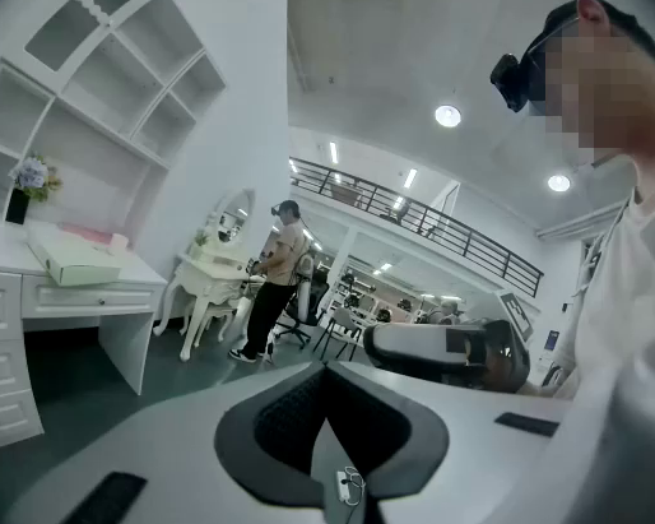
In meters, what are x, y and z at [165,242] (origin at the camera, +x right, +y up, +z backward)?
(-1.197, 0.150, -1.174)

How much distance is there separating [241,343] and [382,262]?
11.995ft

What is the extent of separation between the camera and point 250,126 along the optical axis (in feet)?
4.710

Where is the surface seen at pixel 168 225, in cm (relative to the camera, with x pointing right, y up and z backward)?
(-114.2, 27.5, -115.2)

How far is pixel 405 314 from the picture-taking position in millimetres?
4045

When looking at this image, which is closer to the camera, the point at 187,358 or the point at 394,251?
the point at 187,358

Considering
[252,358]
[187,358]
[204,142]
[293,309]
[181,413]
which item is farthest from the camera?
[293,309]

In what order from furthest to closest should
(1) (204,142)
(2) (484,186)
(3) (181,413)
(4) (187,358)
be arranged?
1. (2) (484,186)
2. (4) (187,358)
3. (1) (204,142)
4. (3) (181,413)

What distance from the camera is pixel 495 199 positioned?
386.1 cm

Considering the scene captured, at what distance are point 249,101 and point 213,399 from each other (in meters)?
1.913

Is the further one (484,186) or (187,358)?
(484,186)

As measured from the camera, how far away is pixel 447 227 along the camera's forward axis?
4.355m

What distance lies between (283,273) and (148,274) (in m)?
1.409

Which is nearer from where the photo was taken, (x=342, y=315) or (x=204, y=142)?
(x=204, y=142)

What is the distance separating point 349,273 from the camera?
436.0cm

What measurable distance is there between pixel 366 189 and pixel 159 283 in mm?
4511

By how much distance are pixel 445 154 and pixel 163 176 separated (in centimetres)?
529.5

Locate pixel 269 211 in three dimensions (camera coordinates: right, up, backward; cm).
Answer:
(-76.0, 67.4, -243.8)

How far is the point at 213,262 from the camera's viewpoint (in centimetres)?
158.7

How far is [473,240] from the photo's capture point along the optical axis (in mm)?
4145

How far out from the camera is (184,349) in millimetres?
1229

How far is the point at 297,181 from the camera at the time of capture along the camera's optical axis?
4346 mm

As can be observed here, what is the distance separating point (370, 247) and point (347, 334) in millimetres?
2360
